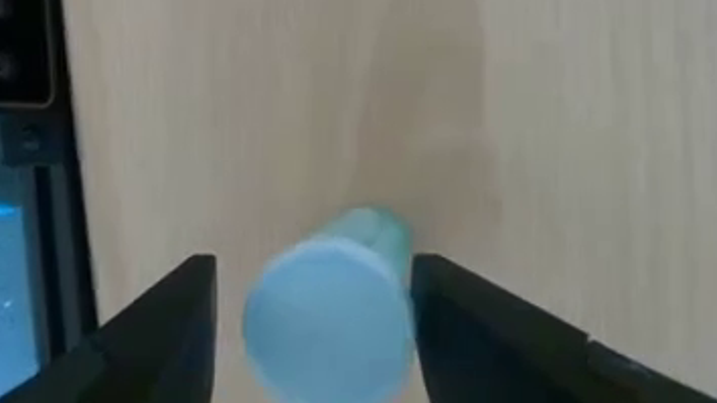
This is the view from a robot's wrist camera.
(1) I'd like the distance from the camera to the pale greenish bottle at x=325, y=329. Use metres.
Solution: about 0.089m
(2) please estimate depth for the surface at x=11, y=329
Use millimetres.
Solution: about 1157mm
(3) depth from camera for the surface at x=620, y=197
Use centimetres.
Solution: about 15.3cm
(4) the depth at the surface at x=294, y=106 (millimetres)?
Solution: about 158mm
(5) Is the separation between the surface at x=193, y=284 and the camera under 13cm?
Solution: yes
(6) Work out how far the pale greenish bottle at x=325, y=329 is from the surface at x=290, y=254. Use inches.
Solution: about 0.4in
